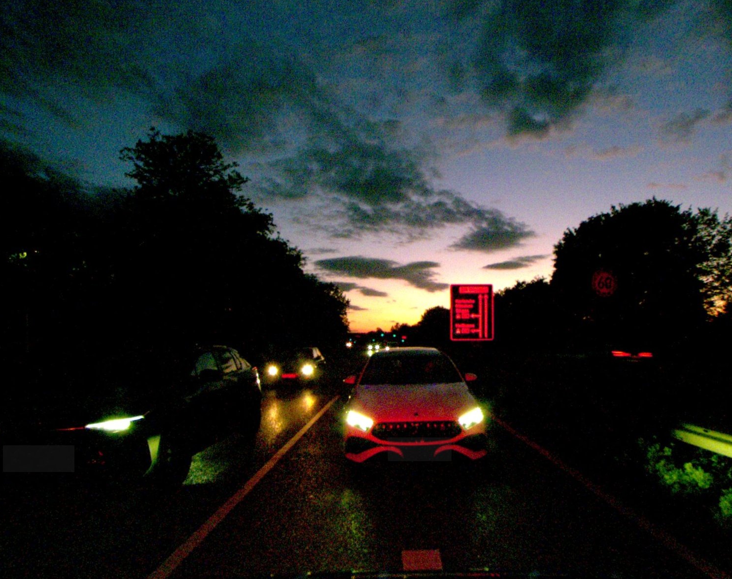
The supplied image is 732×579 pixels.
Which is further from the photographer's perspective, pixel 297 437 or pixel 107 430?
pixel 297 437

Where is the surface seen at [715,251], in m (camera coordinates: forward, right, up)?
(27.04, 21.40, 2.35)

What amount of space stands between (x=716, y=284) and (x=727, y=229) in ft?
16.1

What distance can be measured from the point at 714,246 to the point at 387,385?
29077 millimetres

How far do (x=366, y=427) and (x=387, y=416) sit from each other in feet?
1.10

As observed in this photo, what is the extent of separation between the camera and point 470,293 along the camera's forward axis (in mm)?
26125

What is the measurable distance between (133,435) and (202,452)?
4.61ft

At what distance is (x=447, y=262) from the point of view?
2606 cm

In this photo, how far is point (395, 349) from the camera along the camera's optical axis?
199 ft

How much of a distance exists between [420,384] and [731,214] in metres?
31.8

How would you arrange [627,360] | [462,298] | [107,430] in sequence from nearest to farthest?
[107,430] < [627,360] < [462,298]

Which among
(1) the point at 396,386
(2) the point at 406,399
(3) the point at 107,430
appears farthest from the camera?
(1) the point at 396,386

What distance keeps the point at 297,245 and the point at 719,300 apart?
1903 inches

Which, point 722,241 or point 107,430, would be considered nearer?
point 107,430

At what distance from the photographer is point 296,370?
16304 mm

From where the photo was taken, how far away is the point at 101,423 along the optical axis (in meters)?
4.49

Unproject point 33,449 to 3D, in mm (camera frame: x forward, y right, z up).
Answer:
(4090, -3040, -1456)

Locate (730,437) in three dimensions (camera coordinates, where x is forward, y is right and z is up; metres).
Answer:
(4.21, 3.67, -1.46)

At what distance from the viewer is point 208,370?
6.43 m

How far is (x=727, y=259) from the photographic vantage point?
2829 centimetres

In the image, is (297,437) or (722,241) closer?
(297,437)

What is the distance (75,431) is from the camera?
14.0ft

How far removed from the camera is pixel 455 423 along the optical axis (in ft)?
16.4
